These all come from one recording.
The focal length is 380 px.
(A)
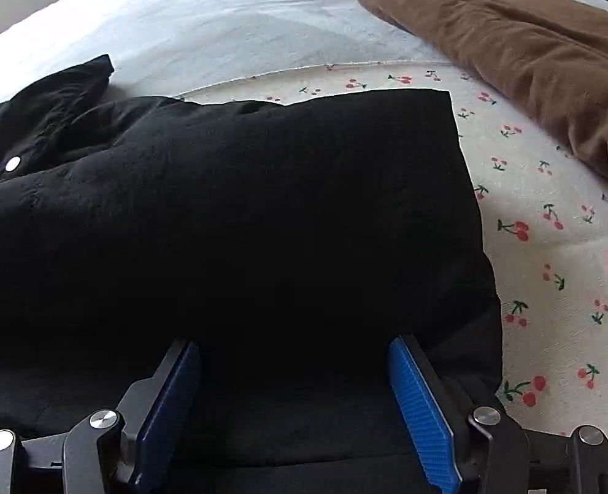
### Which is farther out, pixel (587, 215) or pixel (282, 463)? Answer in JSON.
{"answer": "pixel (587, 215)"}

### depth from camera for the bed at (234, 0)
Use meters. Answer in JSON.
{"answer_m": 0.455}

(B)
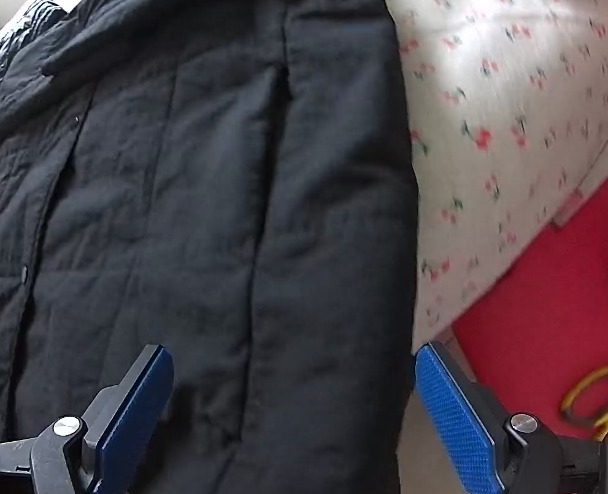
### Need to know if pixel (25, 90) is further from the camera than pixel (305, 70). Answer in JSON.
{"answer": true}

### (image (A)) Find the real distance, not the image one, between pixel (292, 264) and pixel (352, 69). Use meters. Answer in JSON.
{"answer_m": 0.225}

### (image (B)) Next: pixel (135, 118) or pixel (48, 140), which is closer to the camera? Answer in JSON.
{"answer": "pixel (135, 118)"}

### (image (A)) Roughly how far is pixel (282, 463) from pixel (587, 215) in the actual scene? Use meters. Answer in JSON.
{"answer_m": 0.203}

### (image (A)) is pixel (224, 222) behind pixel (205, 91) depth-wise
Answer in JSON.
{"answer": false}

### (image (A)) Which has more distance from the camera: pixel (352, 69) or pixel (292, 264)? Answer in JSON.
{"answer": "pixel (352, 69)"}

